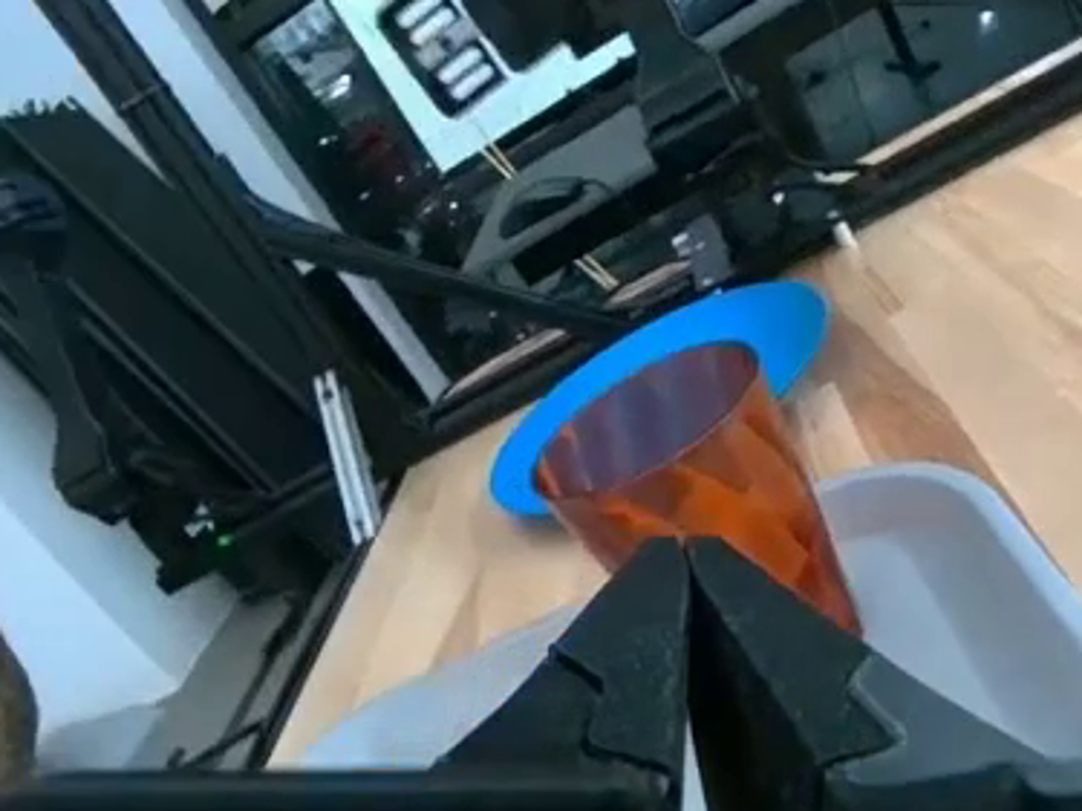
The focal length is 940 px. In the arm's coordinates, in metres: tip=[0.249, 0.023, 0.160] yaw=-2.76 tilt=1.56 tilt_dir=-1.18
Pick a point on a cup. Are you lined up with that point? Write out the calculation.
Cup: at (670, 463)
Going straight down, the gripper lands: below the picture
Gap right in the picture ≈ -0.020 m
Gap up in the picture ≈ 0.167 m
Picture right, in the arm's axes = (cos(yaw), sin(yaw)) = (cos(-2.76), sin(-2.76)) = (-0.928, -0.372)
Picture up, in the arm's axes = (-sin(yaw), cos(yaw)) = (0.372, -0.928)
Move = gap right * picture right + gap up * picture up = -0.020 * (-0.928, -0.372) + 0.167 * (0.372, -0.928) = (0.081, -0.148) m
New position = tip + move = (0.249, 0.023) + (0.081, -0.148) = (0.330, -0.125) m
Length of the move = sqrt(0.081^2 + (-0.148)^2) = 0.169 m
Lined up (within 0.02 m)? 0.169 >= 0.02, so no
